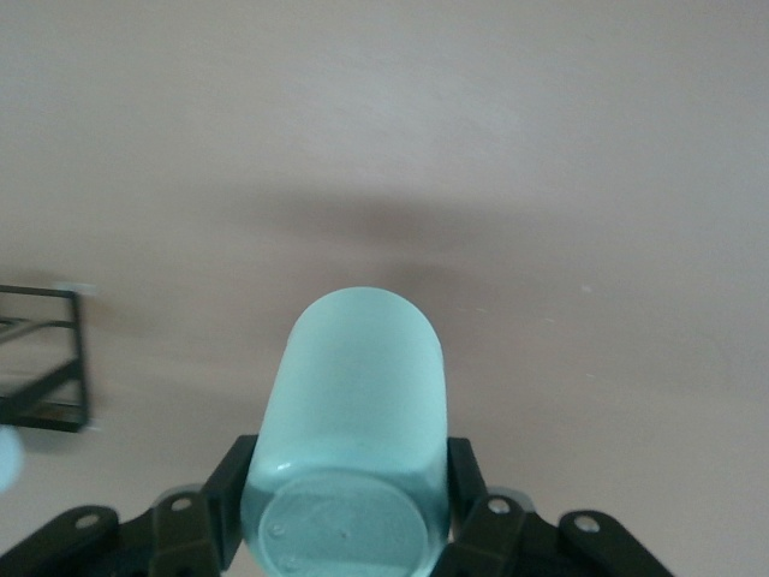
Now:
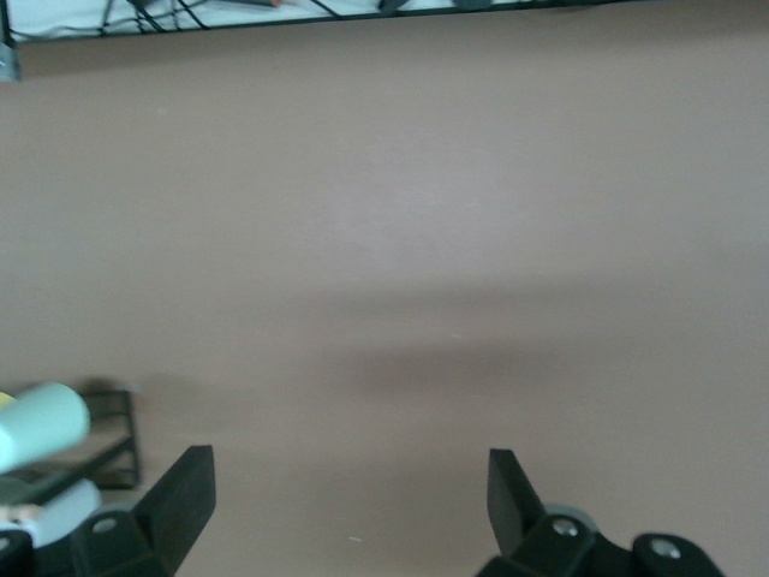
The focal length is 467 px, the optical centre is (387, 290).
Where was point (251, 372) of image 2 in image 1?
[274, 293]
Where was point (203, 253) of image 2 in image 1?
[220, 93]
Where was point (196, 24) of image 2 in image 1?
out of view
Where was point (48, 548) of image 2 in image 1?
on the gripper
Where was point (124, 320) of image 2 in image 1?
[77, 183]
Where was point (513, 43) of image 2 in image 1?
out of view
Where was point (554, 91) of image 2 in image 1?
out of view
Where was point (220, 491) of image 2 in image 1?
[206, 448]
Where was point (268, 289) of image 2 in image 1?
[320, 171]
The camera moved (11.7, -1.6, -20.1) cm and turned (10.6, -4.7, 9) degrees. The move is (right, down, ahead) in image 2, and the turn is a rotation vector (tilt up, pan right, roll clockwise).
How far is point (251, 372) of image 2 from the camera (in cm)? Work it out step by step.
Match in image 1: (274, 293)
Lens distortion: small
With the camera's turn undone = (274, 293) rotated by (-10.6, 4.7, -9) degrees = (320, 394)
Parallax in x = 320 - 251 = 69 px
Pixels from centre = 320 - 387 = -67 px
Depth = (focal length * move right - pixels from centre * move ahead) / parallax = (467 * 11.7 - (-67) * (-20.1)) / 69 = (5463.9 - 1346.7) / 69 = 4117.2 / 69 = 59.7 cm
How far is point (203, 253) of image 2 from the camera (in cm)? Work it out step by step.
Match in image 1: (220, 93)
Lens distortion: small
With the camera's turn undone = (220, 93) rotated by (-10.6, 4.7, -9) degrees = (250, 215)
Parallax in x = 250 - 203 = 47 px
Pixels from centre = 250 - 387 = -137 px
Depth = (focal length * move right - pixels from centre * move ahead) / parallax = (467 * 11.7 - (-137) * (-20.1)) / 47 = (5463.9 - 2753.7) / 47 = 2710.2 / 47 = 57.7 cm
